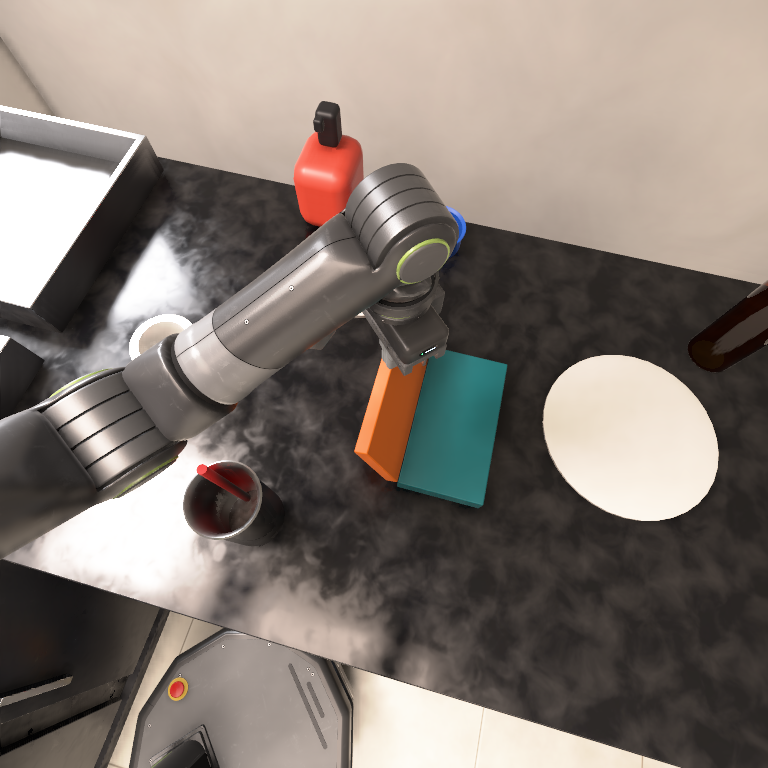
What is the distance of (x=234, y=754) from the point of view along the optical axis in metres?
1.051

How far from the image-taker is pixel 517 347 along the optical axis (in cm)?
74.6

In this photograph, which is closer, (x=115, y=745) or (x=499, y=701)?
(x=499, y=701)

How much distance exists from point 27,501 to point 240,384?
151mm

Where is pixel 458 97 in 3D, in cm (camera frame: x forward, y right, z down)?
(118.4, 19.4, -74.5)

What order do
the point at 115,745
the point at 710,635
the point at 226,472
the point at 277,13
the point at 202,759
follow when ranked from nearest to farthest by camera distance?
the point at 226,472 < the point at 710,635 < the point at 202,759 < the point at 277,13 < the point at 115,745

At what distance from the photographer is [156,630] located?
1.336 meters

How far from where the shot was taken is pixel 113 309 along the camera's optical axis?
764 mm

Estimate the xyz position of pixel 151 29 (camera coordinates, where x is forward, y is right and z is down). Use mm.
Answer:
(1233, -630, -960)

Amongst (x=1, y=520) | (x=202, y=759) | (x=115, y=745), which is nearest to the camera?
(x=1, y=520)

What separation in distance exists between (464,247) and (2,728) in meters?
1.245

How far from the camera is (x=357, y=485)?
65.4cm

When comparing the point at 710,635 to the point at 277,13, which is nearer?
the point at 710,635

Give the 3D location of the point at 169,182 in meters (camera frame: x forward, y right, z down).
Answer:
(0.878, -0.413, -0.388)

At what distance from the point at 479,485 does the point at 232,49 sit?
1.315 m

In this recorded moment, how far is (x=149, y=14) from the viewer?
47.15 inches

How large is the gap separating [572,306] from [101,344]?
78.4 centimetres

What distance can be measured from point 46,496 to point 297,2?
125.1cm

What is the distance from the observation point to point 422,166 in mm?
1404

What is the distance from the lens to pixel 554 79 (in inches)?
42.74

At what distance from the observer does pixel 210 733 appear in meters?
1.066

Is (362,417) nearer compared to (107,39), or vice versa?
(362,417)

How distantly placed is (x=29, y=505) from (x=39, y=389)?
52.3 cm
